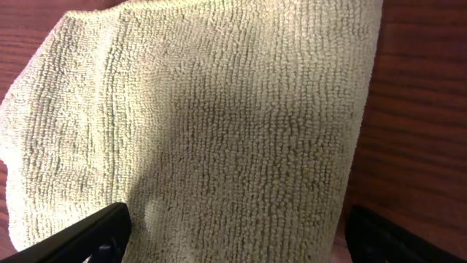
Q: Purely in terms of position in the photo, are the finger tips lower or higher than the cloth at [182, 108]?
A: lower
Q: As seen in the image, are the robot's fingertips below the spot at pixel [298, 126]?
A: yes
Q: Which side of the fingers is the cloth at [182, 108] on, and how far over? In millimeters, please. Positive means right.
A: -20
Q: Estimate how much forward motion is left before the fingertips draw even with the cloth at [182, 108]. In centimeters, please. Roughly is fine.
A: 2
